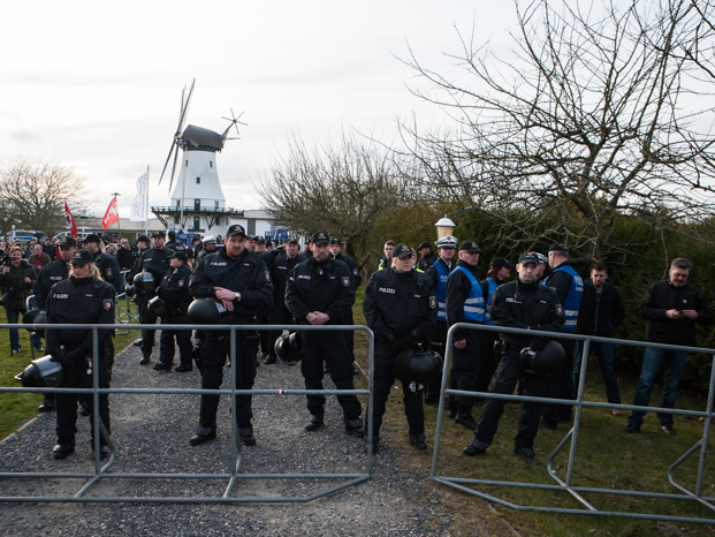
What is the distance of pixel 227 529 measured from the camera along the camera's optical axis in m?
3.55

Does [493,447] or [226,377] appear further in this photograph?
[226,377]

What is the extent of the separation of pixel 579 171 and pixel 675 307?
278 centimetres

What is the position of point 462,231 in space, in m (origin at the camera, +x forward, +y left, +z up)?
(10.28, -2.16, 0.77)

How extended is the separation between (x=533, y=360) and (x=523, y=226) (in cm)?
522

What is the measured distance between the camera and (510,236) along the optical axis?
343 inches

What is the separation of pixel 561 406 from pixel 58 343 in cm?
583

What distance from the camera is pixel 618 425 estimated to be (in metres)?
6.21

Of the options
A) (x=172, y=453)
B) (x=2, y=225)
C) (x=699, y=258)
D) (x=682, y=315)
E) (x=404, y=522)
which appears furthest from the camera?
(x=2, y=225)

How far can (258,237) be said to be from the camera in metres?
10.5

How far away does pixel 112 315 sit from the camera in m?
5.03

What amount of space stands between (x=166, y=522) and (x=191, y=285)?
2.31 metres

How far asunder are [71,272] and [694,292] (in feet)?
22.6

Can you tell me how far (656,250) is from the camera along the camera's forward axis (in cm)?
811

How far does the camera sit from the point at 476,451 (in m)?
4.94

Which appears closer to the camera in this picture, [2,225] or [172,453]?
[172,453]

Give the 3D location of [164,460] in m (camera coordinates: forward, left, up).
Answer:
(4.68, 1.82, -1.81)

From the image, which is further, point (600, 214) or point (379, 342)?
point (600, 214)

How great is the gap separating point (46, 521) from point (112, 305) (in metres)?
2.03

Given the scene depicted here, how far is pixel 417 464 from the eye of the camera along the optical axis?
4714mm

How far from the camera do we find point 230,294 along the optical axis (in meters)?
4.99

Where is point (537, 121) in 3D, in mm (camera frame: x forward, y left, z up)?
(7763, -2796, 2285)

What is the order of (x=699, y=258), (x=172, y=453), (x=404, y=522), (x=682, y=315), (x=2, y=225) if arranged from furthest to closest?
(x=2, y=225)
(x=699, y=258)
(x=682, y=315)
(x=172, y=453)
(x=404, y=522)
